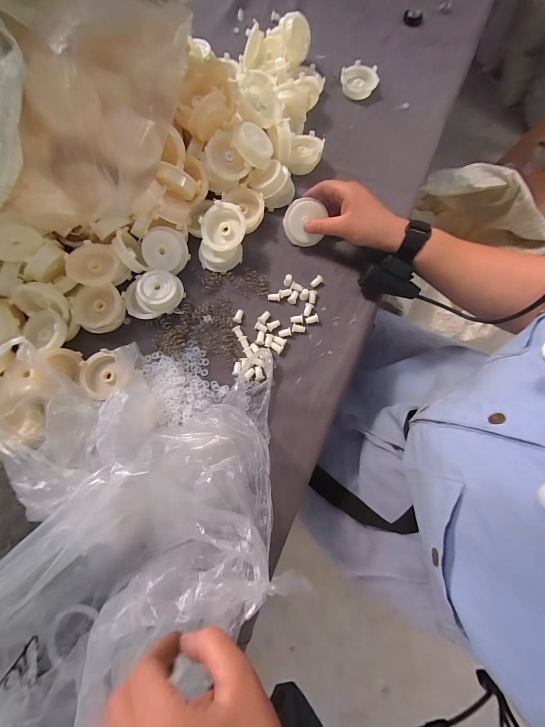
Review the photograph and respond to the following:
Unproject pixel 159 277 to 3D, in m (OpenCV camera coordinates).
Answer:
(-0.144, -0.110, 0.357)

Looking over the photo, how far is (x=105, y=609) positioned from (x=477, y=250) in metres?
0.48

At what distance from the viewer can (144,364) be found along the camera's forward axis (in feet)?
1.15

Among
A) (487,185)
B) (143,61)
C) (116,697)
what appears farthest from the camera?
(487,185)

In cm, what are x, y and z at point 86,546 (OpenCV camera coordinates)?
(-15.8, 15.3, 24.6)

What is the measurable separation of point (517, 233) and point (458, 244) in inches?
15.24

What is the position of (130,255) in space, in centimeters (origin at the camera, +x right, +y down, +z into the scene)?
(-17.1, -13.3, 34.0)

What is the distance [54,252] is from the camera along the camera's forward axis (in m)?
0.33

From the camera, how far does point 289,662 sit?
0.86 meters

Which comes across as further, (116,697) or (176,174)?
(176,174)

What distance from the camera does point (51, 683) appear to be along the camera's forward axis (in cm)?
26.3

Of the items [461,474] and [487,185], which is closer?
[461,474]

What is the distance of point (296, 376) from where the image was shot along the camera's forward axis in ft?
1.17

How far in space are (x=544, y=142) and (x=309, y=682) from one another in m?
2.12

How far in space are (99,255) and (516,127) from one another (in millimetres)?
1876

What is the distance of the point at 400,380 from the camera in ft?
1.55

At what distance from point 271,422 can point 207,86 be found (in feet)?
1.43

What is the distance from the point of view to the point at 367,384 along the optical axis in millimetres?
497

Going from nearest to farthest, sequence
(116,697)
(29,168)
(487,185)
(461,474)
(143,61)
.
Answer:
(116,697)
(461,474)
(29,168)
(143,61)
(487,185)

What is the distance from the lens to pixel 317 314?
377mm

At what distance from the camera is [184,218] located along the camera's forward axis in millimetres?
361

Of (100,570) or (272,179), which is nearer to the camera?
(100,570)
